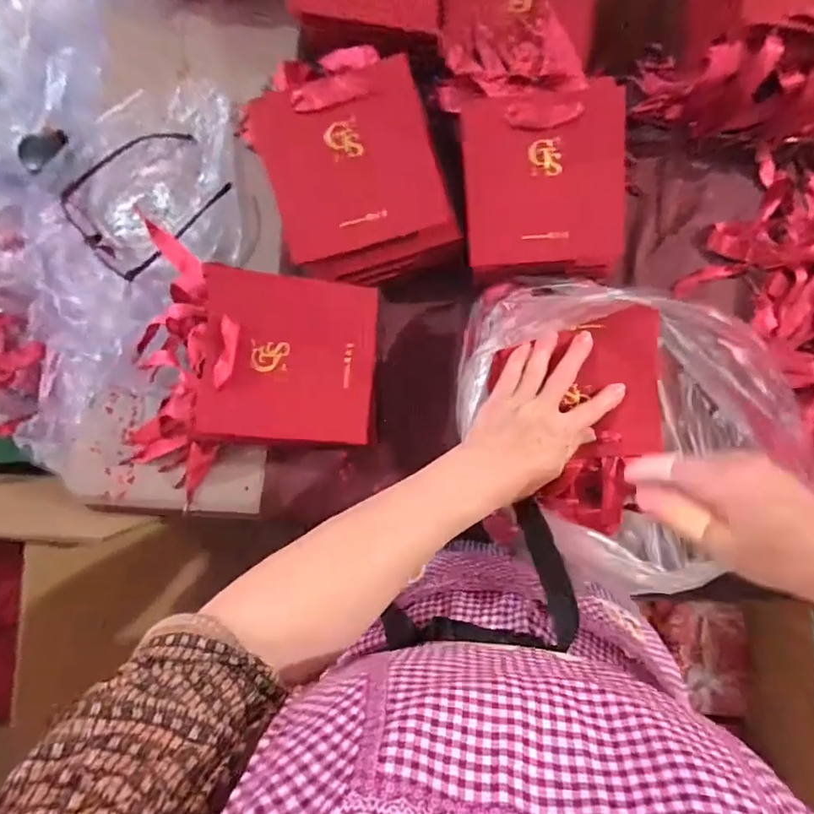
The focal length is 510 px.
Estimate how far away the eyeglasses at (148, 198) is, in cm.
50.8
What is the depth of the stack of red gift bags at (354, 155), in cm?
45.5
